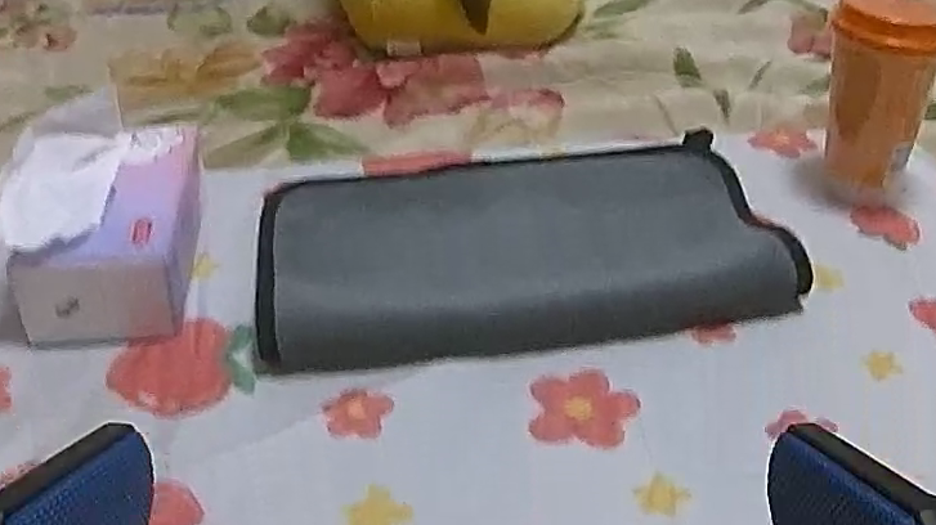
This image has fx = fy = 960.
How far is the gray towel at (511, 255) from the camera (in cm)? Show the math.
Actual size ~ 30.1 cm
Opposite edges: (255, 287), (775, 223)
Apparent size = sqrt((775 - 255)**2 + (287 - 223)**2) = 524 px
Depth = focal length * actual size / apparent size = 960 * 30.1 / 524 = 55.1 cm
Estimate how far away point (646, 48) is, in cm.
86.9
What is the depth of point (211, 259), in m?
0.56
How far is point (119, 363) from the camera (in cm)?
47.9
